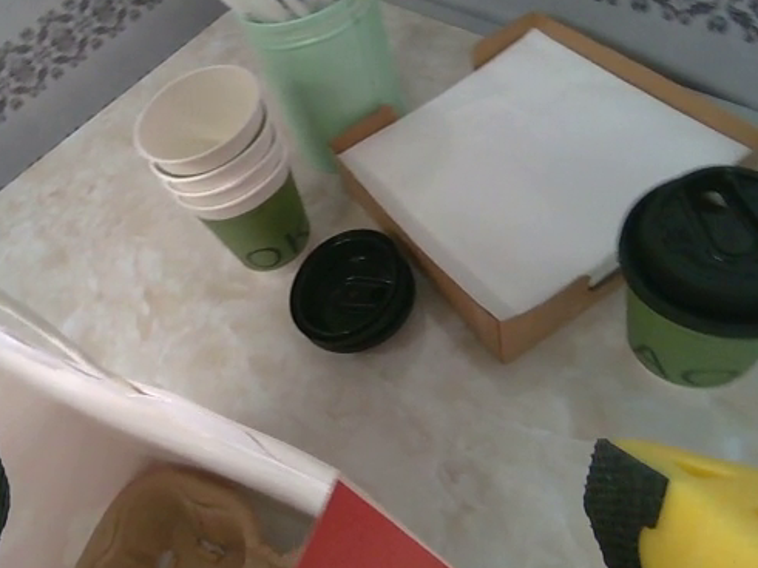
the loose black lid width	9cm
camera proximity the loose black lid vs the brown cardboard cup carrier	the brown cardboard cup carrier
